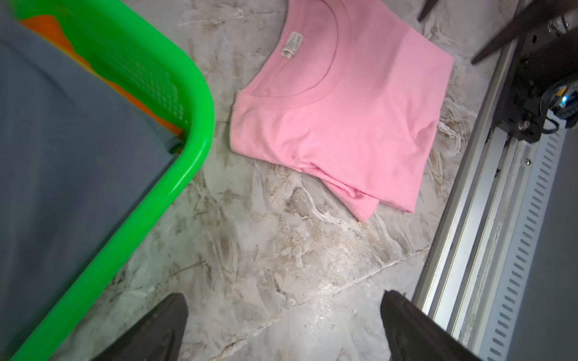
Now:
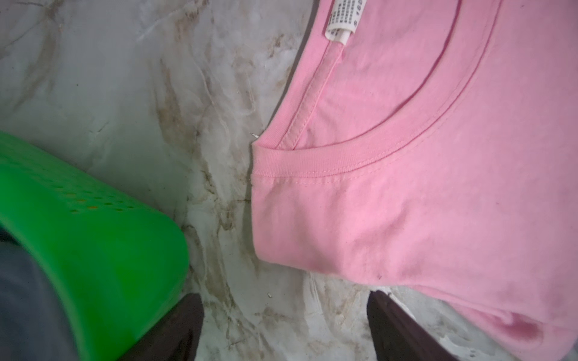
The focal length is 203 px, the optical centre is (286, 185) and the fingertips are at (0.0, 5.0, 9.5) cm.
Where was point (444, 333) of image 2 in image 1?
[326, 209]
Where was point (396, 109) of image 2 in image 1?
[308, 89]
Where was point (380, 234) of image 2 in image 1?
[296, 140]
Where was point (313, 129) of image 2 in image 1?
[270, 90]
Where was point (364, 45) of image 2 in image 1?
[296, 61]
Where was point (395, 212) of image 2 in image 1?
[304, 132]
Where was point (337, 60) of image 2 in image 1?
[284, 64]
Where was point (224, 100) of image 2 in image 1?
[223, 68]
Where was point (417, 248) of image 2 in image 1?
[312, 149]
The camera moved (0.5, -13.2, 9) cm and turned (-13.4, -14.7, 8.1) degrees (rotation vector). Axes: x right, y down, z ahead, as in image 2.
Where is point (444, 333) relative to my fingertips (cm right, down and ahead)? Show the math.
In image 1: (326, 209)
Lens distortion: small
Without the rotation = (326, 209) rotated by (13.4, 14.7, -8.1) degrees = (384, 151)
Parallax in y = 151 - 333 = -182 px
Pixels from centre = 151 - 185 = -34 px
Depth = (focal length * move down - pixels from centre * move ahead) / parallax = (203 * (-13.2) - (-34) * 9) / (-182) = (-2679.6 - (-306)) / (-182) = -2373.6 / (-182) = 13.0 cm
Right of the camera ≈ 10.2 cm
Down from the camera ≈ 8.9 cm
From the fingertips = (right, down, depth) - fingertips = (10.2, 8.9, 13.0) - (0.0, 5.0, 9.5) = (10.2, 3.9, 3.5) cm
Between the fingers? no
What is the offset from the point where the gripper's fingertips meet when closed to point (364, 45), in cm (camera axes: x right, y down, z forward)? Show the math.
In image 1: (296, 61)
Lens distortion: small, but non-square pixels can throw off triangulation
Depth ≈ 12.1 cm
Right of the camera ≈ 4.7 cm
Down from the camera ≈ -7.9 cm
From the fingertips = (right, down, depth) - fingertips = (4.7, -7.9, 12.1) - (0.0, 5.0, 9.5) = (4.7, -12.9, 2.6) cm
Between the fingers? no
